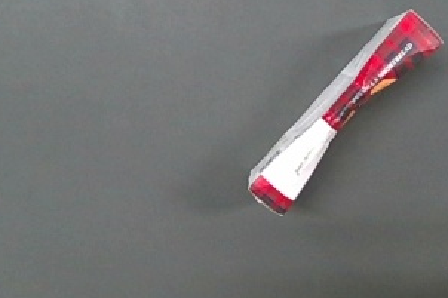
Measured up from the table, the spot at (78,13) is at 0.00 m.
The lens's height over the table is 0.60 m.
